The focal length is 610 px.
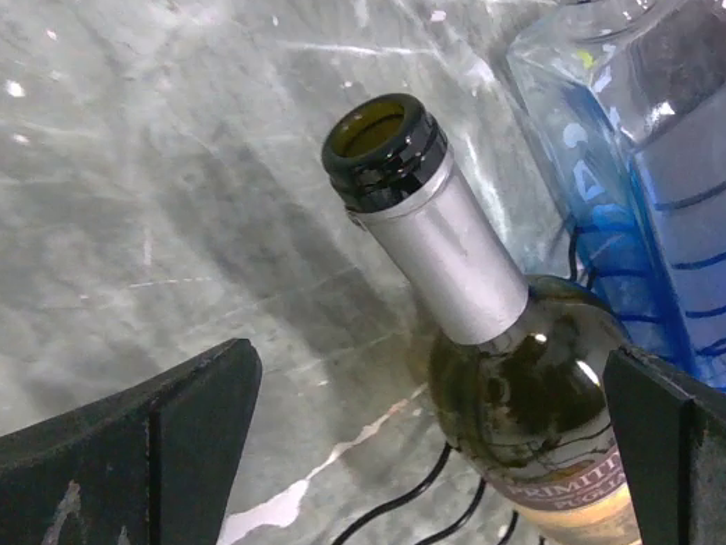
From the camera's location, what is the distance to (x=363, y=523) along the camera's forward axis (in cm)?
23.3

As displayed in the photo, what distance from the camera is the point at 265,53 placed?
0.18 meters

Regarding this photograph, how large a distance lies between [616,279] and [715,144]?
0.09 metres

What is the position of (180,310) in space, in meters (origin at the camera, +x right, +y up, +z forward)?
(-0.052, -0.011, 0.184)

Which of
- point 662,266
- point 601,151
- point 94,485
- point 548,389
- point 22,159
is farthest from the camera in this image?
point 662,266

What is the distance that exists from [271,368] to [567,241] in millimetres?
160

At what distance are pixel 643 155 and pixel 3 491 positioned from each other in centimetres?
18.4

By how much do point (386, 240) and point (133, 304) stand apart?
7.6 cm

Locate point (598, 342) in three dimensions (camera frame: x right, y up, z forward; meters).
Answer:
(0.074, -0.022, 0.182)

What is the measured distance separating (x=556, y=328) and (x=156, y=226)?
0.12 m

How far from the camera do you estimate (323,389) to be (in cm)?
22.1

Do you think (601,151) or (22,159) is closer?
(22,159)

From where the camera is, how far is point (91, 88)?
6.24 inches

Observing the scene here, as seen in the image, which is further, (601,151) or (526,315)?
(601,151)

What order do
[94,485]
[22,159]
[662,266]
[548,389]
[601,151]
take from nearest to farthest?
[94,485], [22,159], [548,389], [601,151], [662,266]

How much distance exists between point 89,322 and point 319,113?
0.09 metres

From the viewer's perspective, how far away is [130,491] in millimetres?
97

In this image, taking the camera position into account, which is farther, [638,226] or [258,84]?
[638,226]

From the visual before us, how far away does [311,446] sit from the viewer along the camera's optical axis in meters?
0.22

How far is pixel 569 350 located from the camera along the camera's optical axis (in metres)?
0.18

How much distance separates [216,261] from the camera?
187 millimetres

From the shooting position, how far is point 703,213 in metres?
0.21

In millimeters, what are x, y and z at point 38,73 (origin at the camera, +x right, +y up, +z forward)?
(-74, 46, 152)
